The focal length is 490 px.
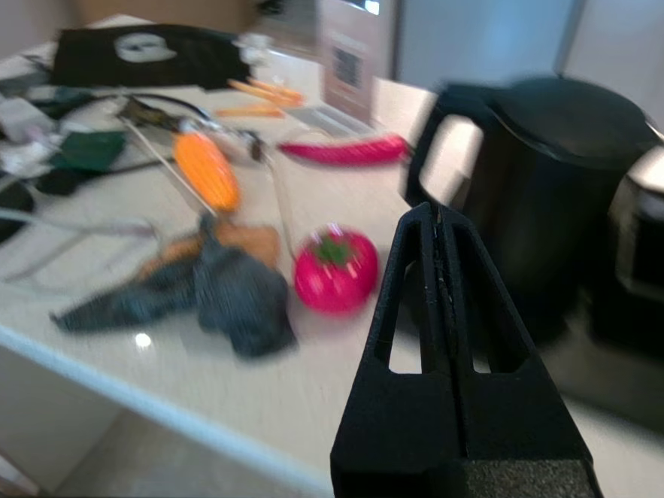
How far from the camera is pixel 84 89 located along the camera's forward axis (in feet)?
2.47

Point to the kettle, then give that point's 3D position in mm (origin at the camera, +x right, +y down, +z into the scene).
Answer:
(550, 197), at (170, -40, 361)

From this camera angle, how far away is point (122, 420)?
120.5cm

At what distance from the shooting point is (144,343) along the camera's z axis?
434 mm

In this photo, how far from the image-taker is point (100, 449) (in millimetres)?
1161

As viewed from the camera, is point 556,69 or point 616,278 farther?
point 556,69

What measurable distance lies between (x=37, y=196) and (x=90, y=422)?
0.72 m

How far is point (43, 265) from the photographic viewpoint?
20.14 inches

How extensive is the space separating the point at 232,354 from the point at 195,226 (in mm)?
179

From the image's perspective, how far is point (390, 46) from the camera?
2040mm

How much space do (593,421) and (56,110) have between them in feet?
2.44

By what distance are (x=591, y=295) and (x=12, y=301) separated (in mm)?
544

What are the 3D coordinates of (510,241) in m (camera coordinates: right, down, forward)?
(0.153, -0.006, 0.402)

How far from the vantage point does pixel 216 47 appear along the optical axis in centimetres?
88.0

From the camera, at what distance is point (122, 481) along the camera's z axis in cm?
111.2

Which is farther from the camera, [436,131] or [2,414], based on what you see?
[2,414]

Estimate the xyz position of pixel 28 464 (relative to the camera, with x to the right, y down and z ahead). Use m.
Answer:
(-0.583, 0.418, 1.015)

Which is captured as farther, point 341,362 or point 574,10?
point 574,10
